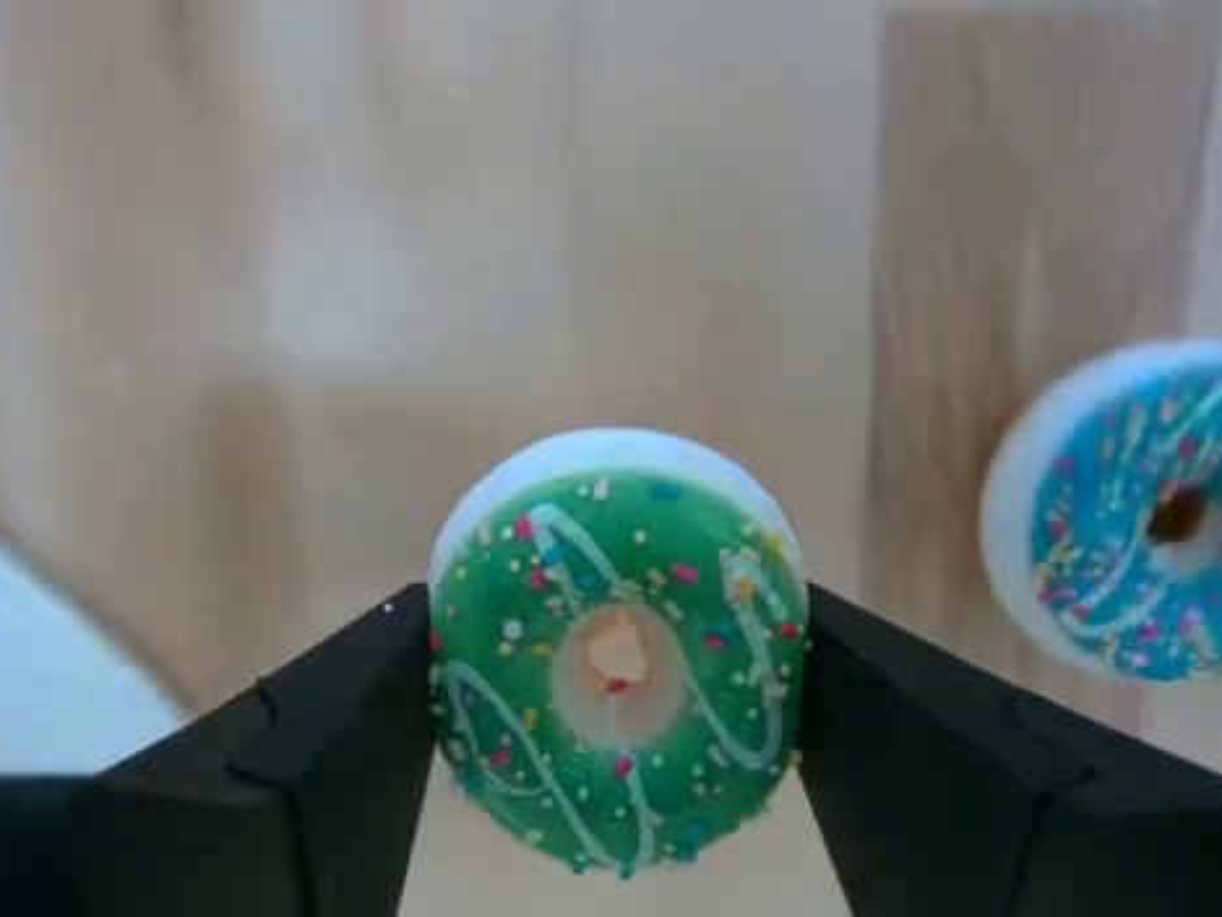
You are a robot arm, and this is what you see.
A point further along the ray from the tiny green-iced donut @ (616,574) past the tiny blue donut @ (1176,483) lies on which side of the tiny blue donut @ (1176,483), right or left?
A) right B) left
A) right
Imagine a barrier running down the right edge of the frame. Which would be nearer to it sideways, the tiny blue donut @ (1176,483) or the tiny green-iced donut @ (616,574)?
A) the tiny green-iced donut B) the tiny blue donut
B) the tiny blue donut
